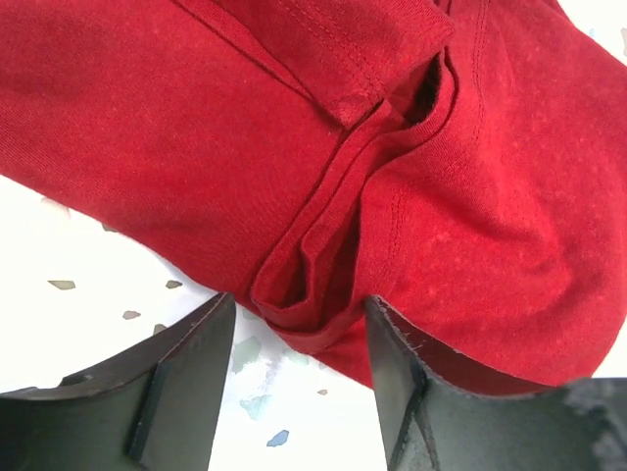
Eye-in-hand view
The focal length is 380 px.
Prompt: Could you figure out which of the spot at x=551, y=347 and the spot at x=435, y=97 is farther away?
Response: The spot at x=551, y=347

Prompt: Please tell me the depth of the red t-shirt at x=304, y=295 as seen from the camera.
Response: 15.7 cm

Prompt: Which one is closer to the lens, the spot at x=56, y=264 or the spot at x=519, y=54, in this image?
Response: The spot at x=56, y=264

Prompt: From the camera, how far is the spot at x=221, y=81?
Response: 14.7 cm

